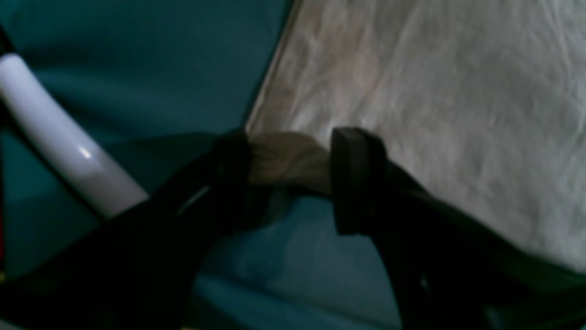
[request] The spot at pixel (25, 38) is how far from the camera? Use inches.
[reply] approx. 4.2 in
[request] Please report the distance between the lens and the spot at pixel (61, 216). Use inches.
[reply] approx. 3.7 in
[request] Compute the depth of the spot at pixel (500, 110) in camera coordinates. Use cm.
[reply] approx. 13.9 cm
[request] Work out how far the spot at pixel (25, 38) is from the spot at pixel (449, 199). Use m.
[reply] approx. 0.214 m
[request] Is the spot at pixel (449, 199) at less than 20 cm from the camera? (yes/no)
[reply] yes
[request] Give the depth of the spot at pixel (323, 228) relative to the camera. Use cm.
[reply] approx. 12.2 cm
